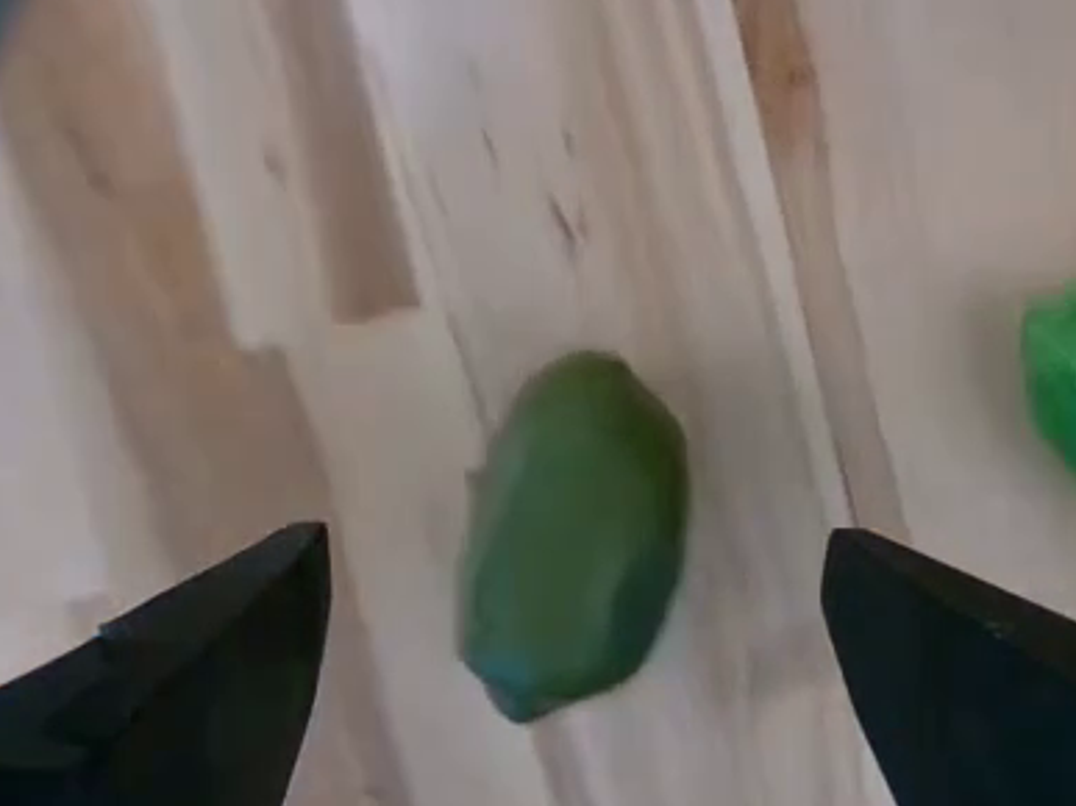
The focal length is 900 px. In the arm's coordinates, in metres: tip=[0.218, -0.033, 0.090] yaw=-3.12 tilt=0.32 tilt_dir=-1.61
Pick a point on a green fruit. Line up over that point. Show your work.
Green fruit: pixel (579, 507)
Going straight down, the gripper lands at: (562, 502)
Error right in the image ~ 0.003 m
Error up in the image ~ -0.001 m
Image right, in the arm's axes = (cos(yaw), sin(yaw)) = (cos(-3.12), sin(-3.12)) = (-1.000, -0.022)
Image up, in the arm's axes = (-sin(yaw), cos(yaw)) = (0.022, -1.000)
Move = error right * image right + error up * image up = 0.003 * (-1.000, -0.022) + (-0.001) * (0.022, -1.000) = (-0.003, 0.001) m
New position = tip + move = (0.218, -0.033) + (-0.003, 0.001) = (0.215, -0.032) m
Length of the move = sqrt((-0.003)**2 + 0.001**2) = 0.003 m
Lined up before the move (within 0.02 m)? 0.003 < 0.02, so yes
